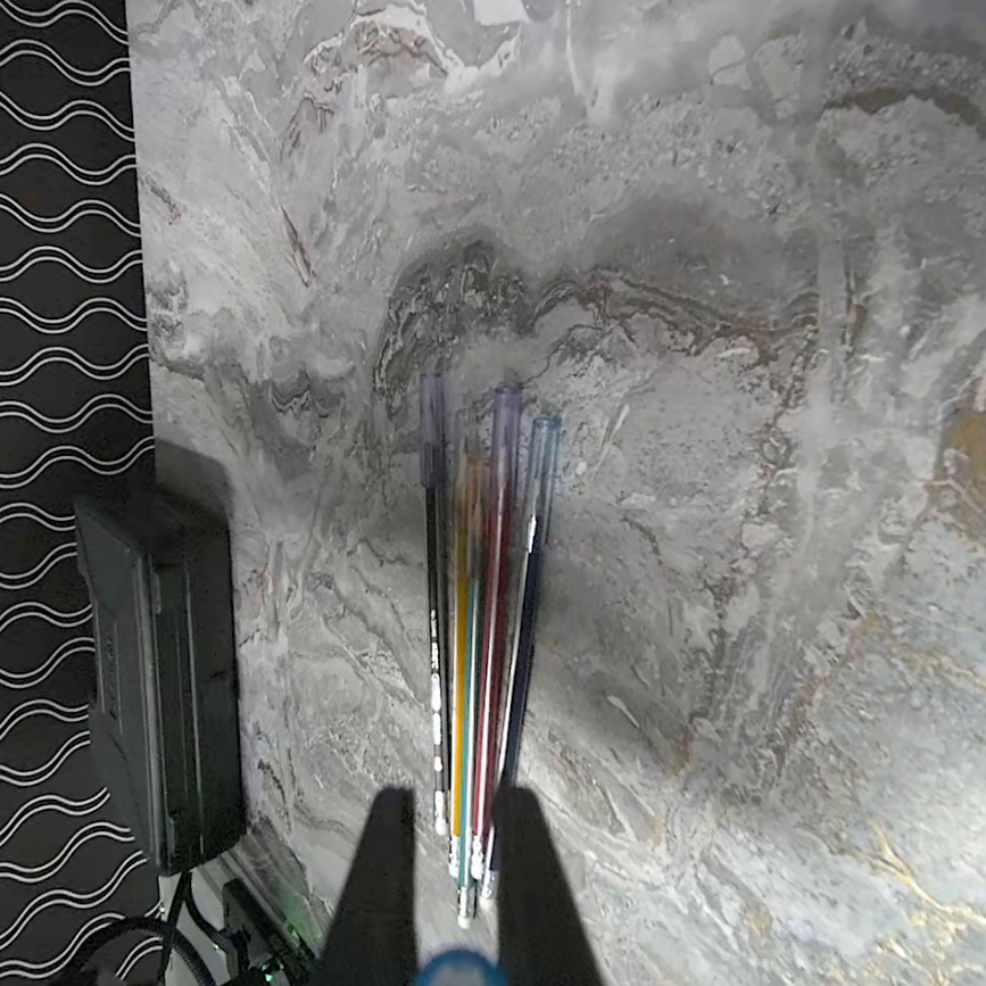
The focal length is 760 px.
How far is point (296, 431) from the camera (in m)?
0.447
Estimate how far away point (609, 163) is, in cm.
25.5
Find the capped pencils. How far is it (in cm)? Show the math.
Location: (482, 631)
Opposite edges: (473, 921), (494, 393)
Span in the image = sqrt((494 - 473)^2 + (921 - 393)^2) = 528 px
Physical span ≈ 22.1 cm
Distance = focal length * physical span / span in the image = 760 * 22.1 / 528 = 31.8 cm
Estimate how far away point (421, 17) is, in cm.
32.8
